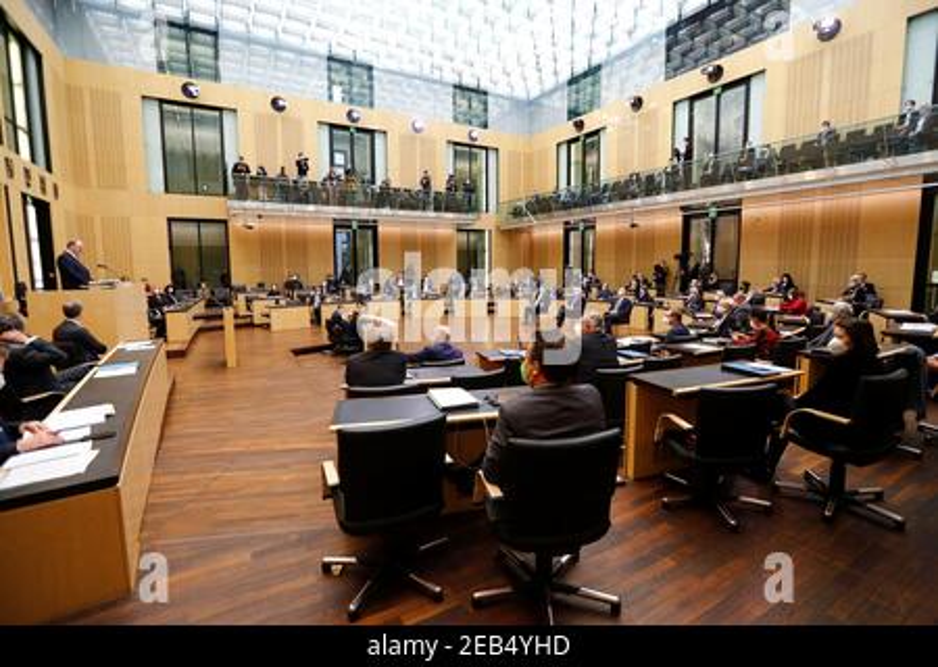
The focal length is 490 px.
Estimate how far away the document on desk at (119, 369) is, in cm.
408.6
